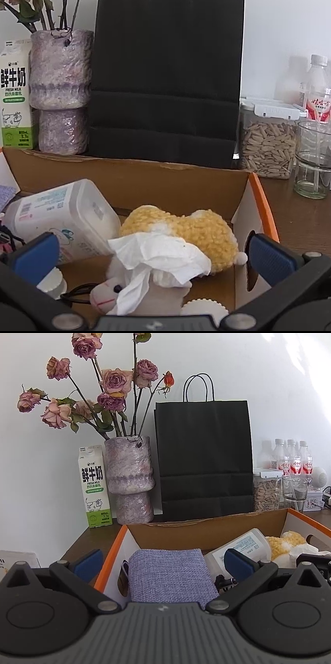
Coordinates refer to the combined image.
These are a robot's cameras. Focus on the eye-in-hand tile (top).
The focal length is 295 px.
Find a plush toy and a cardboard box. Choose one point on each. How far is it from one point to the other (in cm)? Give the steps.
Plush toy: at (187, 230), depth ≈ 23.3 cm
Cardboard box: at (131, 175), depth ≈ 34.0 cm
Offset across the image ≈ 6.7 cm
Depth offset = 34.0 − 23.3 = 10.7 cm
Straight-line distance = √(offset across the image² + depth offset²) = √(6.7² + 10.7²) = 12.6 cm
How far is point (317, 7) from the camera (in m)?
0.456
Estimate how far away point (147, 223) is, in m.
0.232
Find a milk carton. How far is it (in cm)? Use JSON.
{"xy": [15, 97], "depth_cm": 54.7}
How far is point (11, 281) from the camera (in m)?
0.068
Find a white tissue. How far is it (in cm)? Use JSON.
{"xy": [159, 256], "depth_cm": 17.0}
